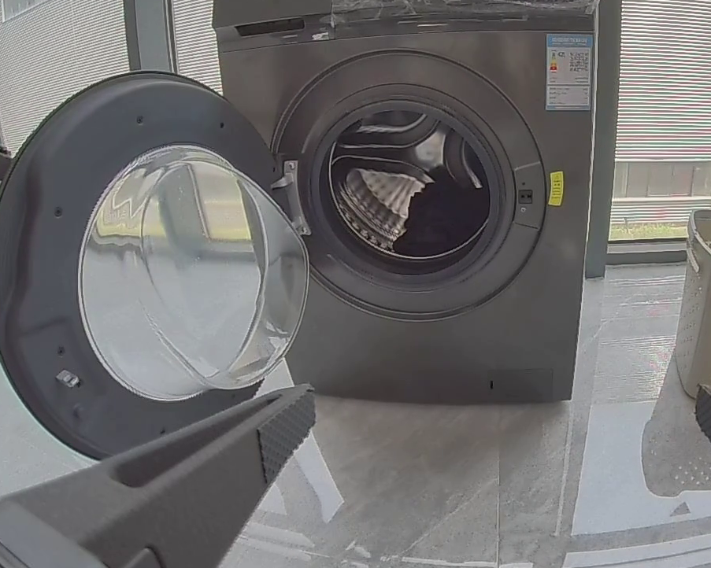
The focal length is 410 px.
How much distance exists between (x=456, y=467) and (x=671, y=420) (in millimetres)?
427

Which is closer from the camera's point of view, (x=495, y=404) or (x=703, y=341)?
(x=703, y=341)

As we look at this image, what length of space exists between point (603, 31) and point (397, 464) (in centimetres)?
109.2

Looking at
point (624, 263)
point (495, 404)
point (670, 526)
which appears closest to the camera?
point (670, 526)

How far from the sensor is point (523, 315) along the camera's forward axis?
2.215ft

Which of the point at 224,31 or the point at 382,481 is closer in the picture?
the point at 224,31

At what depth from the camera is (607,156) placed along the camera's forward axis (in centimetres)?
91.8

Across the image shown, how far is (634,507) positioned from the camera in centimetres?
54.7

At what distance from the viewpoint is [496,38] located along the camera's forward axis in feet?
1.492

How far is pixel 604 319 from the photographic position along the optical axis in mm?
953

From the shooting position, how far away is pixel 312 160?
0.650 meters

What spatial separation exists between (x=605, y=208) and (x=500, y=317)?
1.967 feet

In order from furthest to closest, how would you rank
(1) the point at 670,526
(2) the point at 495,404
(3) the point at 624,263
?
(3) the point at 624,263 → (2) the point at 495,404 → (1) the point at 670,526

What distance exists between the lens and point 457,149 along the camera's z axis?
23.42 inches

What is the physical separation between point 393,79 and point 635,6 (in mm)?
816

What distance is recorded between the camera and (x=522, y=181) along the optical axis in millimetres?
557

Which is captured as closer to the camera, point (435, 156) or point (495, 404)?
point (435, 156)

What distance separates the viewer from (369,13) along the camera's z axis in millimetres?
490

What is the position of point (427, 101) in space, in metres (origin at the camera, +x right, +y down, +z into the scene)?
(0.092, -0.256, 0.540)

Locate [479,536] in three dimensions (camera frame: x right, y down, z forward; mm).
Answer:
(167, 410, 606)

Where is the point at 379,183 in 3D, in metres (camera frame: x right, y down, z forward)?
(0.035, -0.164, 0.674)

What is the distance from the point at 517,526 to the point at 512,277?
41.1cm

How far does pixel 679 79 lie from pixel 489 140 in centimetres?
81.5
